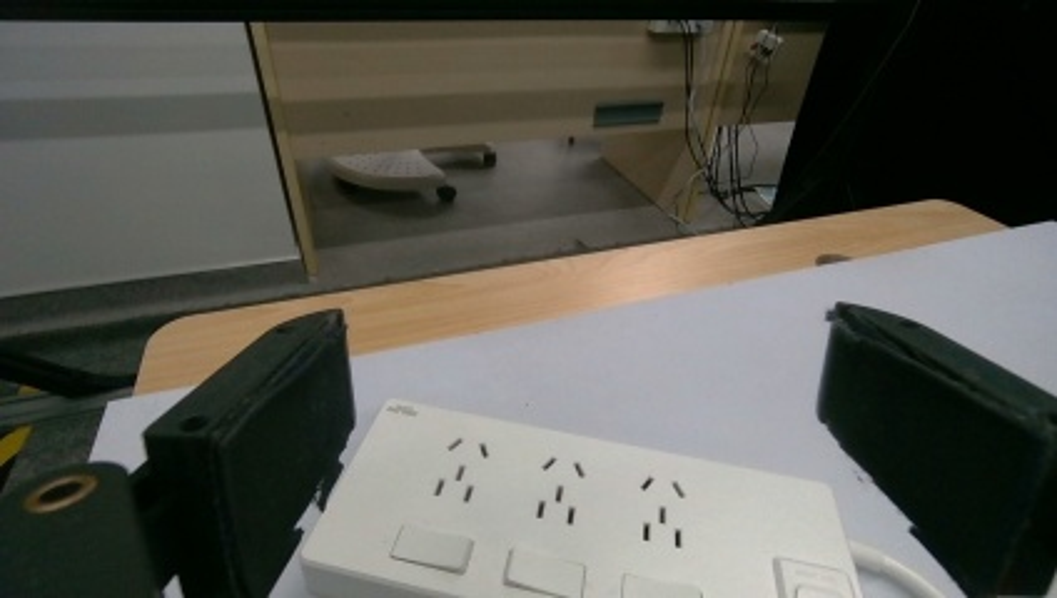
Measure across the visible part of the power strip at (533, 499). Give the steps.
True size ≈ 21.6 cm
Endpoints: (330, 499), (831, 499)
Size in the image = 831 - 330 = 501 px
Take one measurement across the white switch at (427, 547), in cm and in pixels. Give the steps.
True size ≈ 2.9 cm
Endpoints: (397, 540), (470, 557)
Size in the image = √((470 - 397)² + (557 - 540)²) = 75 px
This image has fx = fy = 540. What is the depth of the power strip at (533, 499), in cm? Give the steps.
Distance = focal length × true size / size in the image = 540 × 21.6 / 501 = 23.3 cm
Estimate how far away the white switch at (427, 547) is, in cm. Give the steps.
Distance = focal length × true size / size in the image = 540 × 2.9 / 75 = 20.9 cm
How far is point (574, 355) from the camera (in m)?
0.338
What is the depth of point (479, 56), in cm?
127.7
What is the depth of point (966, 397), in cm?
6.7
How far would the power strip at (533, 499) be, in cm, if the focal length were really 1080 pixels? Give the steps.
Distance = focal length × true size / size in the image = 1080 × 21.6 / 501 = 46.6 cm
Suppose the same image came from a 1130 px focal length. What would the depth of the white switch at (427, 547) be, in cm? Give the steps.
Distance = focal length × true size / size in the image = 1130 × 2.9 / 75 = 43.7 cm
